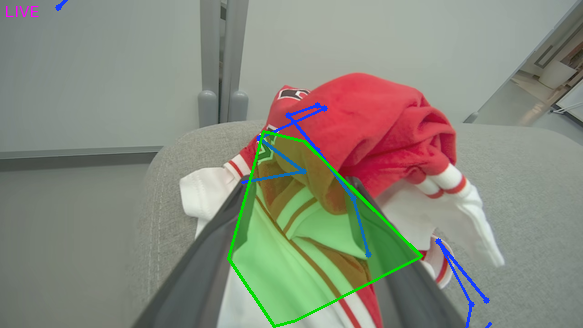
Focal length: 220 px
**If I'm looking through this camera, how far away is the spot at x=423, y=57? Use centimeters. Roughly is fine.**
62

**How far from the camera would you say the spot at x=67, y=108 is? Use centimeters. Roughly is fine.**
43

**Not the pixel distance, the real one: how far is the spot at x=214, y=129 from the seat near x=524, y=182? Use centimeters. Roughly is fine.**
46

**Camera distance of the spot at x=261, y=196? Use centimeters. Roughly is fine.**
18

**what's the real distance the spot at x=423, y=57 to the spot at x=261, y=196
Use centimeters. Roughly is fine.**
67

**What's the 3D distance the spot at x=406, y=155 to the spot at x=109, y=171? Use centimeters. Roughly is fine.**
67

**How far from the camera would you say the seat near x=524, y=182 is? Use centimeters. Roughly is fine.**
33

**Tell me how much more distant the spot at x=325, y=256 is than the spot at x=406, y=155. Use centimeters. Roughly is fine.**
4

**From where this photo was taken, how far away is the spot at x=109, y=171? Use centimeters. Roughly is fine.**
55

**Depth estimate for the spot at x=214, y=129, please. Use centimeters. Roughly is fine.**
27

